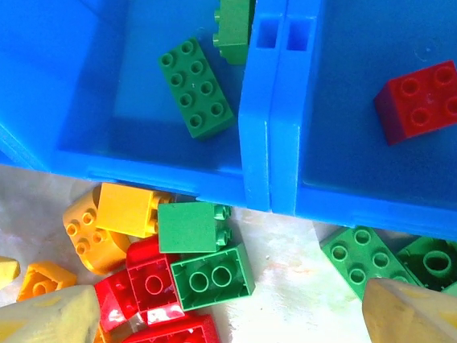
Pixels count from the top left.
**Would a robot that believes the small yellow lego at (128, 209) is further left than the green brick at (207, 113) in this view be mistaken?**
no

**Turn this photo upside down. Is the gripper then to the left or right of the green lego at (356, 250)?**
right

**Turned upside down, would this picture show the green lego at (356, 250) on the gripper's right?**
no

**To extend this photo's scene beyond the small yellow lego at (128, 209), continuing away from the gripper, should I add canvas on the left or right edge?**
left

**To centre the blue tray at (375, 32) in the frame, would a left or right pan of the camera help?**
right

